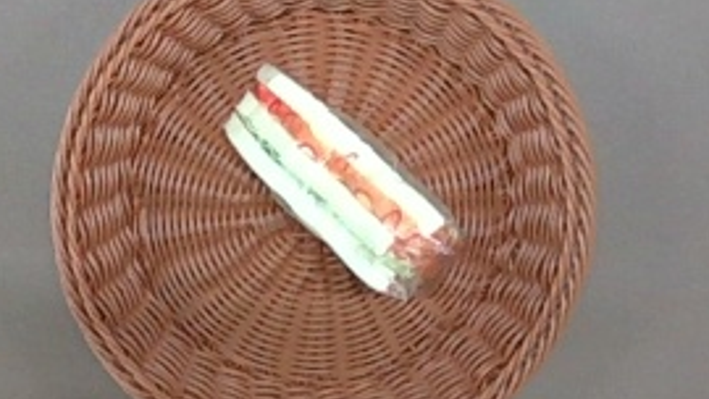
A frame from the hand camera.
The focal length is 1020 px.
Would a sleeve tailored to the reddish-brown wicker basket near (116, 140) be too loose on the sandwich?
yes
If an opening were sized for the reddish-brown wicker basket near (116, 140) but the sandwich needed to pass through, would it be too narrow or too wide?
too wide
